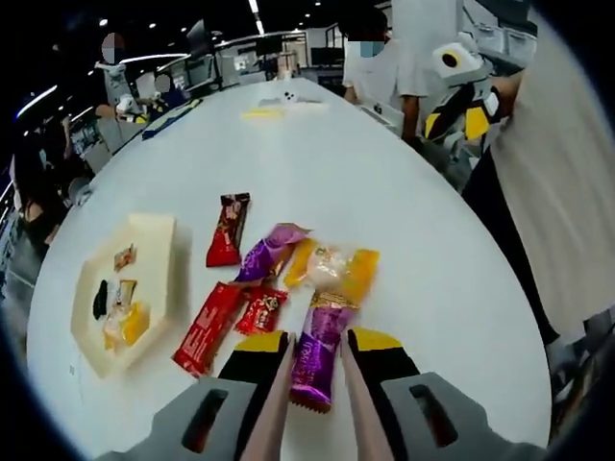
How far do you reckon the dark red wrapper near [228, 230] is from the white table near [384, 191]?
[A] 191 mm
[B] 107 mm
A
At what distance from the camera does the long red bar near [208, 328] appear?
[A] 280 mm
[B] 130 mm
B
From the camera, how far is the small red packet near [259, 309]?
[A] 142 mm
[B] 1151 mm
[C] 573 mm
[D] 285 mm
A
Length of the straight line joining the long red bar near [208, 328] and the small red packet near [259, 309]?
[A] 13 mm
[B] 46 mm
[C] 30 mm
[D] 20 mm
B
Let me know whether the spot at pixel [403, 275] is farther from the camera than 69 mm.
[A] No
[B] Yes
B
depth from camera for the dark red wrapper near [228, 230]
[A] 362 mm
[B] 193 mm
B
